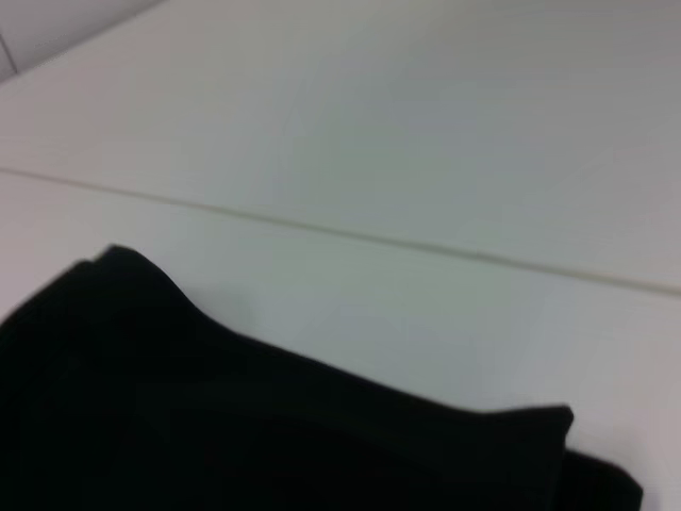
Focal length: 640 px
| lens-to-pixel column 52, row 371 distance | 11.9in |
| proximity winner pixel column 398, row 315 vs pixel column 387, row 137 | pixel column 398, row 315 |
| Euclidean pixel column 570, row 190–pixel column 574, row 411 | 6.4in |
